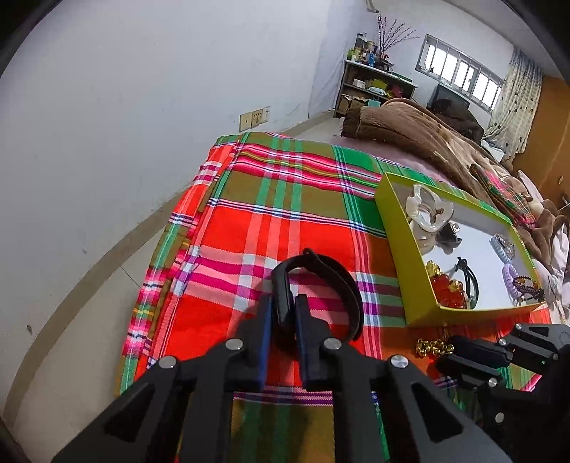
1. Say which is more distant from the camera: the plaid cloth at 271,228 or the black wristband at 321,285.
The plaid cloth
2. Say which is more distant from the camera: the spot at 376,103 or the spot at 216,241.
The spot at 376,103
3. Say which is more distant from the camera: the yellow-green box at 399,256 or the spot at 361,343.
The yellow-green box at 399,256
